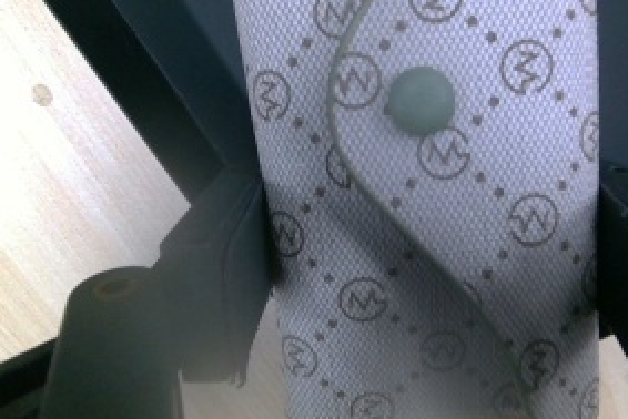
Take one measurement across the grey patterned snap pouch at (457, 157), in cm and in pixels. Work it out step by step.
Physical size ≈ 5.0 cm
Endpoints: (261, 159), (596, 156)
Apparent size = √((596 - 261)² + (159 - 156)²) = 335 px
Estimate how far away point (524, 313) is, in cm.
7.1
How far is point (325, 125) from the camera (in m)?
0.07
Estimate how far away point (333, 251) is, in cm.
7.2
